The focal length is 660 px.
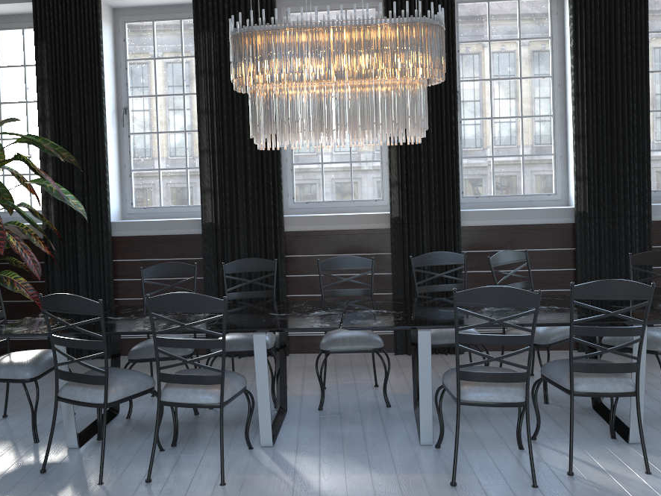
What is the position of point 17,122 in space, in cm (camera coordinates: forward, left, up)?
(628, 300, 120)

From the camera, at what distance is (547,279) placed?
5613 millimetres

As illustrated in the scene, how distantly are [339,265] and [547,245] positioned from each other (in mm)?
1959

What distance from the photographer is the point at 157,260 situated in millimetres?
5900

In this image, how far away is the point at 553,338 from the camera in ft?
14.3

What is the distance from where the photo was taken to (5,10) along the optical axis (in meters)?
6.01

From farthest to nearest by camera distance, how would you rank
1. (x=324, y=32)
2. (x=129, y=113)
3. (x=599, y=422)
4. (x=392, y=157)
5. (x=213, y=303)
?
(x=129, y=113)
(x=392, y=157)
(x=599, y=422)
(x=324, y=32)
(x=213, y=303)

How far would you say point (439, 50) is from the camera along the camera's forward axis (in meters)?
3.67

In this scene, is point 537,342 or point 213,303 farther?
point 537,342

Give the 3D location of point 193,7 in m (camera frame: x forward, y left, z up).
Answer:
(5.57, 1.18, 2.06)

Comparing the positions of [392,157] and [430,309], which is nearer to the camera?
[430,309]

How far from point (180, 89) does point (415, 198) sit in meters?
2.43

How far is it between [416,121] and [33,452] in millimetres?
2875

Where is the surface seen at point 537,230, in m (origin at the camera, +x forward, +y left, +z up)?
(5.58, -1.75, 0.15)

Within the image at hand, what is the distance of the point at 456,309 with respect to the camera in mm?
3146

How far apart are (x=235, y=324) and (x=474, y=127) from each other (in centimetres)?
323

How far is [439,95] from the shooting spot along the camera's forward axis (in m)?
5.48

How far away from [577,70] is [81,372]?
15.7ft

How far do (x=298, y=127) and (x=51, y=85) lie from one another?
3.14 metres

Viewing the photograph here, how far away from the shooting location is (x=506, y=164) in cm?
590

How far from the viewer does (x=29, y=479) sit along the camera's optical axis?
11.3ft

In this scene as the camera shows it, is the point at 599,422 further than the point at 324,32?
Yes

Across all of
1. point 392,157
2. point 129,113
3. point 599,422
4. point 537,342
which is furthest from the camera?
point 129,113
